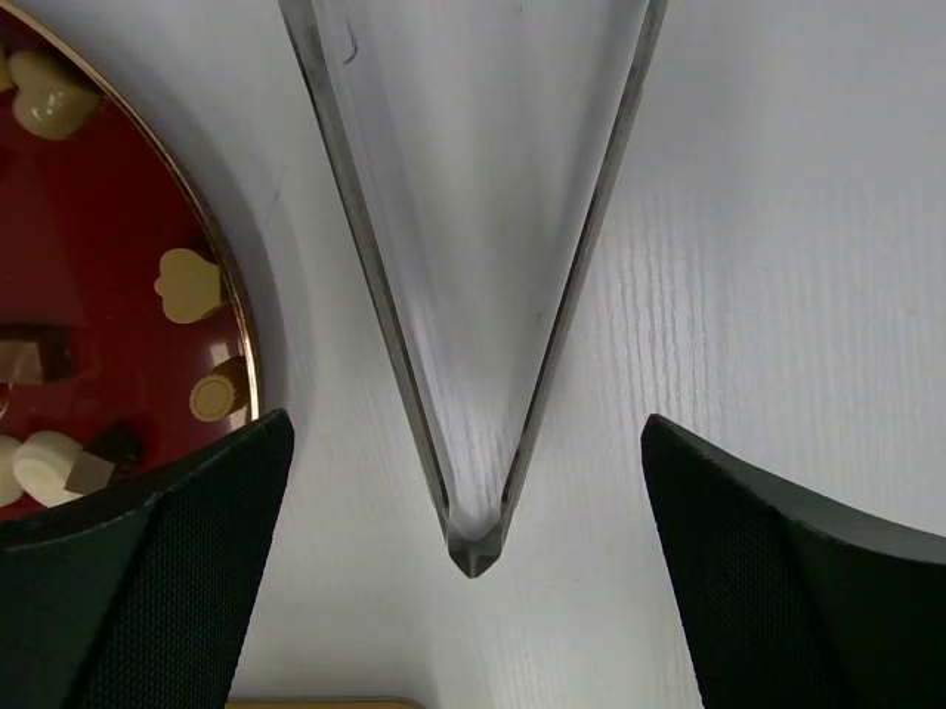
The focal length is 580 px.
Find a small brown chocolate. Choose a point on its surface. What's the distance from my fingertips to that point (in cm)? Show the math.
Where the fingertips would meet: pixel (464, 423), depth: about 14.9 cm
Small brown chocolate: pixel (34, 350), depth: about 22.0 cm
Ahead = object depth - fingertip depth = 22.0 - 14.9 = 7.1 cm
Right of the fingertips: about -16.6 cm
Down from the fingertips: about -1.9 cm
Straight-line distance = sqrt(ahead^2 + right^2 + down^2) = sqrt(7.1^2 + (-16.6)^2 + (-1.9)^2) = 18.2 cm
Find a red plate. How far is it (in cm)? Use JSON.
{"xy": [96, 206], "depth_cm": 22.0}
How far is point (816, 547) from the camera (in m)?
0.071
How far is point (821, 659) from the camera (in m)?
0.072
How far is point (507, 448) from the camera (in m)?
0.238
